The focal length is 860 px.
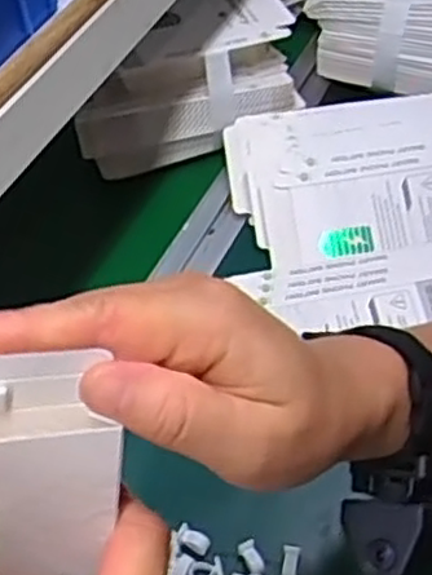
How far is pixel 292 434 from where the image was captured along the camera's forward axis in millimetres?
266

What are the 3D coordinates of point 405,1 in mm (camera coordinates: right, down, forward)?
(148, -222, 649)

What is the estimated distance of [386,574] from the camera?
317 millimetres

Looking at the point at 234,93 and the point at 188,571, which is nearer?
the point at 188,571

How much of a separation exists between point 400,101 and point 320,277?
0.171 meters

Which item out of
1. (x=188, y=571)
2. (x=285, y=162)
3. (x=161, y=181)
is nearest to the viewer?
(x=188, y=571)

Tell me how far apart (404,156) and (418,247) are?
69 millimetres

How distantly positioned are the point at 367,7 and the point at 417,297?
24.3cm

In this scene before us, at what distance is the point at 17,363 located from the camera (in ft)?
0.814

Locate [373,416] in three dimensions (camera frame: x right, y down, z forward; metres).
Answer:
(0.056, 0.046, 0.305)

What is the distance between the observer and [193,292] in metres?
0.265

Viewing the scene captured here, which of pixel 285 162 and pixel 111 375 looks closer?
pixel 111 375

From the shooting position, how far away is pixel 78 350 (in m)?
0.252

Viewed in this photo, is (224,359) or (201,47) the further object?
(201,47)

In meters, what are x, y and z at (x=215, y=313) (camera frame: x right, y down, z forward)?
(0.000, 0.008, 0.262)

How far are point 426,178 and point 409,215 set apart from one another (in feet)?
0.095

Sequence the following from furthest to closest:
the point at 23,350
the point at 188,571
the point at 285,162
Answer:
the point at 285,162 → the point at 188,571 → the point at 23,350

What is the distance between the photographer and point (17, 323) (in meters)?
0.247

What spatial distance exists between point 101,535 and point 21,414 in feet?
0.155

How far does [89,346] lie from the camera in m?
0.251

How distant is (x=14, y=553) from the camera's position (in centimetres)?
26.9

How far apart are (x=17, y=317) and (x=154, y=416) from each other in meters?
0.049

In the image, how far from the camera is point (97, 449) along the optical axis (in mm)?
255
